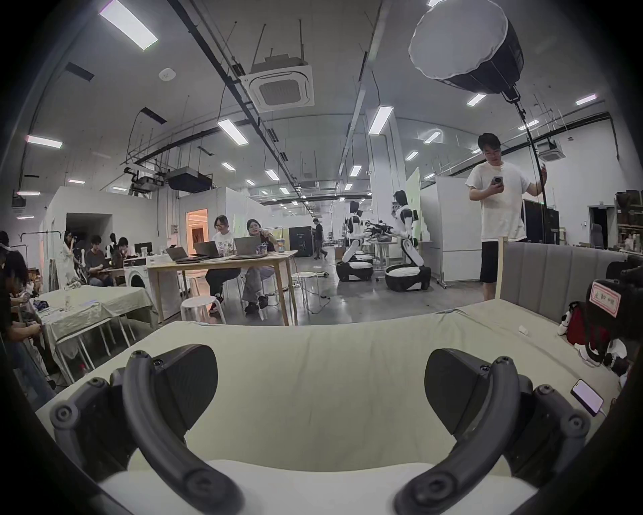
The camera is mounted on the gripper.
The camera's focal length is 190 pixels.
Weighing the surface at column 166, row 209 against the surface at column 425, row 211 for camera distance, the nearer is the surface at column 425, row 211.
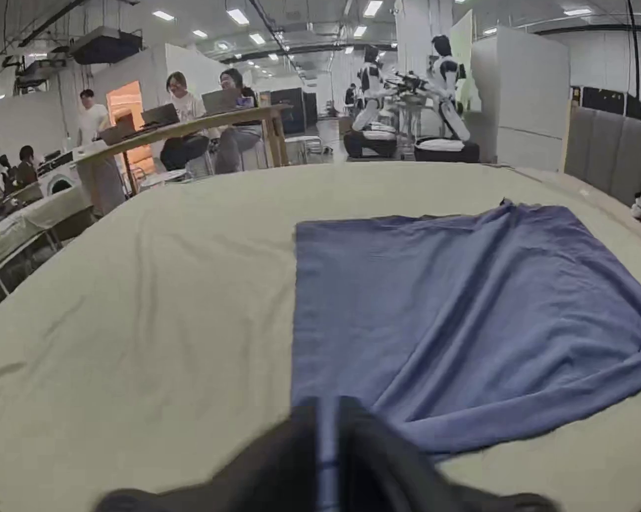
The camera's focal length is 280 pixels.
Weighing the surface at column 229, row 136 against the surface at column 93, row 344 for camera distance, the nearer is the surface at column 93, row 344.
